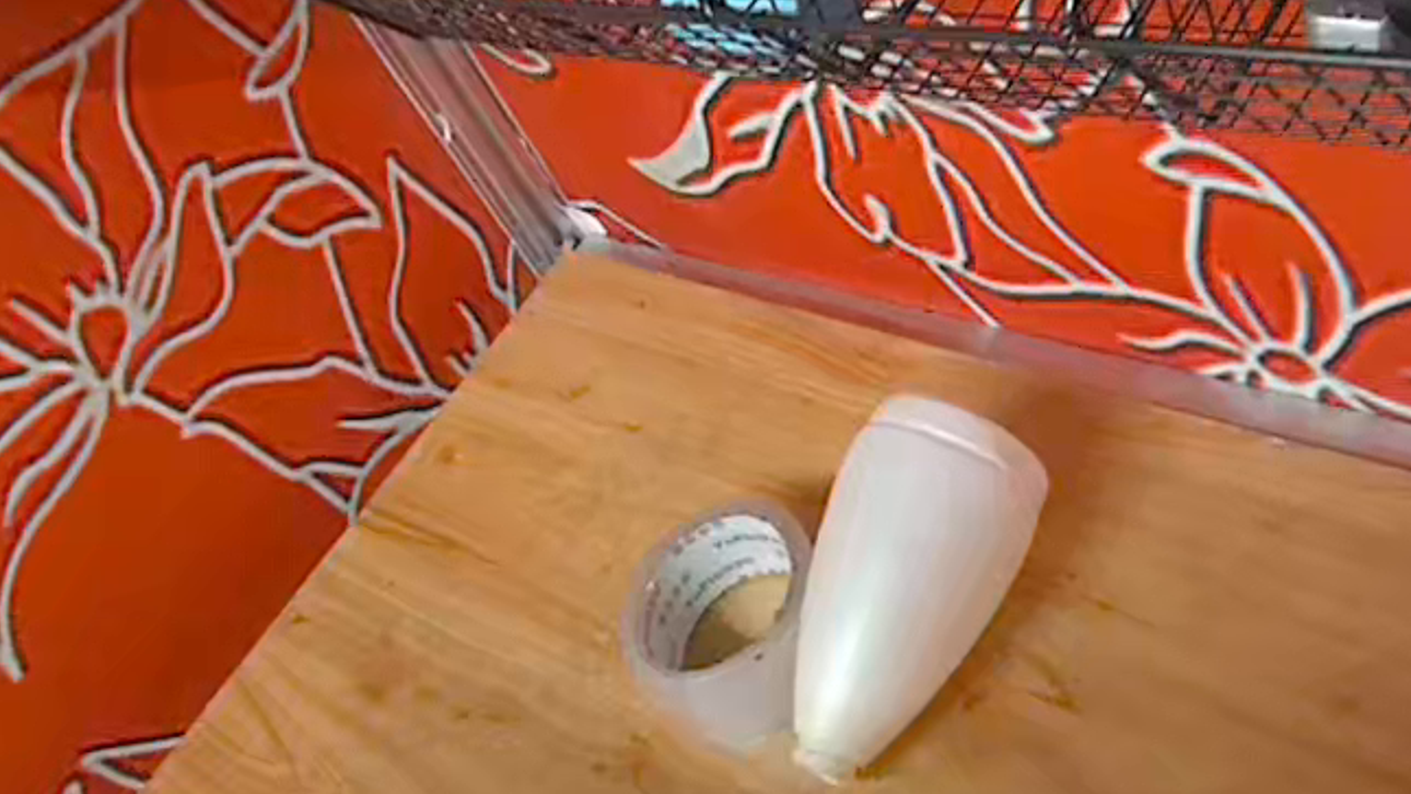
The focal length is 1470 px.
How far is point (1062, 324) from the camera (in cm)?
70.2
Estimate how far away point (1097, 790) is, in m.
0.556
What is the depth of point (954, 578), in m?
0.572
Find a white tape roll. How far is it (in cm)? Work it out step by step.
Location: (740, 541)
Edge pixels: (697, 734), (723, 510)
Size in pixels = sqrt((723 - 697)^2 + (734 - 510)^2) = 226 px
Actual size ≈ 10.1 cm
Distance = focal length * actual size / size in pixels = 1470 * 10.1 / 226 = 65.7 cm
